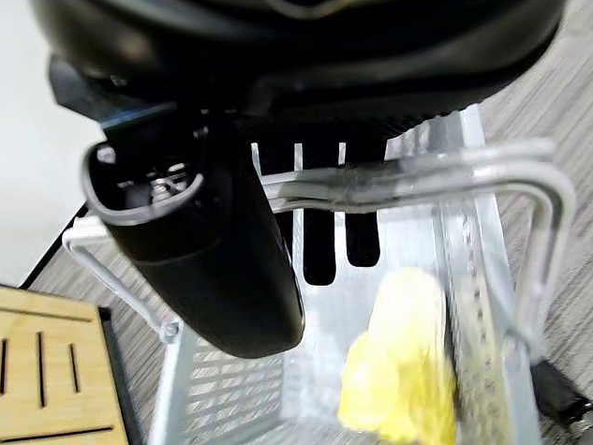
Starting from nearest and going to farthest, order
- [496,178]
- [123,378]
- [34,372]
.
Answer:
[496,178] → [34,372] → [123,378]

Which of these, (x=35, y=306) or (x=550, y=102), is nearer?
(x=550, y=102)

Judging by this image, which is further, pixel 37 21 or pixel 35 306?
pixel 35 306

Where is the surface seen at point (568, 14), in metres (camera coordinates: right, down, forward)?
(0.689, -0.527, 0.702)

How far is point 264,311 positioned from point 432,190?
0.244 ft

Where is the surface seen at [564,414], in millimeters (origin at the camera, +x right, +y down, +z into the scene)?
(420, 301, 420)

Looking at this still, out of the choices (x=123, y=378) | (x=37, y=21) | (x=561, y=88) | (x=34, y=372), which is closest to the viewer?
(x=37, y=21)

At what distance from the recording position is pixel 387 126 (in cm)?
6.8

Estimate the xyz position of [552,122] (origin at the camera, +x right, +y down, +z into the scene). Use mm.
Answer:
(559, -219, 616)

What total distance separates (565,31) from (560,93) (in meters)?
0.200

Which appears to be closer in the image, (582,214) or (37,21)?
(37,21)

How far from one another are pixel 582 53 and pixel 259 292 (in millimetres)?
971

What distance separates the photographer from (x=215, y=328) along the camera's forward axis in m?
0.072

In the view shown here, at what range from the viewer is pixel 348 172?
100 mm

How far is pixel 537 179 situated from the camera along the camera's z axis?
9.4cm

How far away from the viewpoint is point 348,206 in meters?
0.101

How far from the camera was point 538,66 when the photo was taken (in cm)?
68.5

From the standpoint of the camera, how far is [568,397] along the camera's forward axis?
42.5 cm

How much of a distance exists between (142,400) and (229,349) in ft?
3.611

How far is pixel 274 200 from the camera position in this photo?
4.17 inches

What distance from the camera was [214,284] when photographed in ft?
0.198

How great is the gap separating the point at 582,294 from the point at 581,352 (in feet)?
0.316

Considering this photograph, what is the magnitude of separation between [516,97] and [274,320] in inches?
34.30
